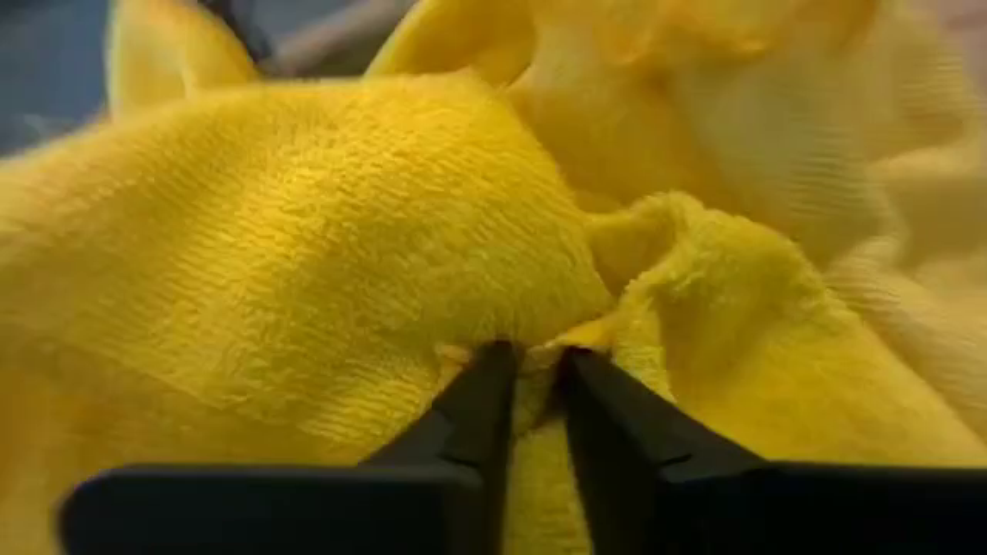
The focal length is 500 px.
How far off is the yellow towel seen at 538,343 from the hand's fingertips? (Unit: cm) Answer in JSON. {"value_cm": 1.1}
